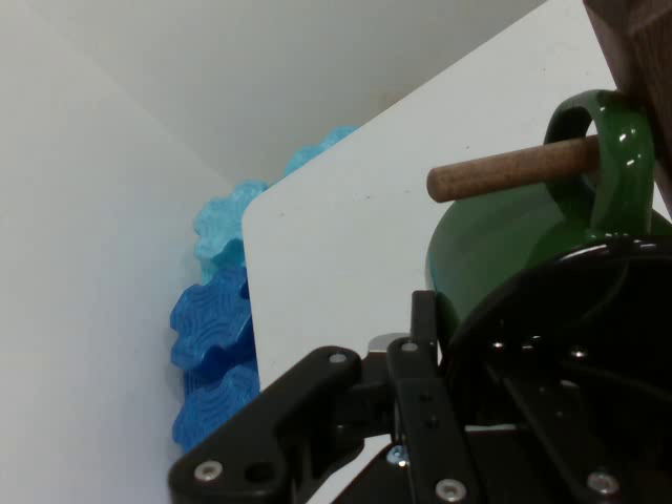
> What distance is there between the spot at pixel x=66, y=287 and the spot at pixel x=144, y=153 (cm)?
36.7 cm
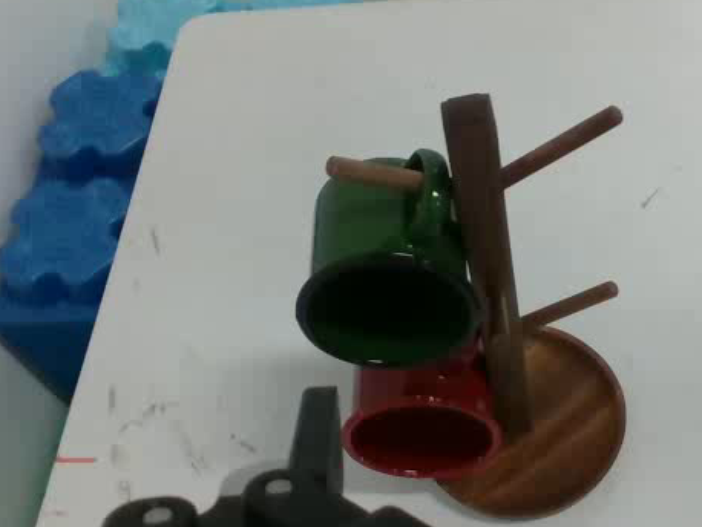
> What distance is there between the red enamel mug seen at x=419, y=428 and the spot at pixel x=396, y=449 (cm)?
2.4 cm
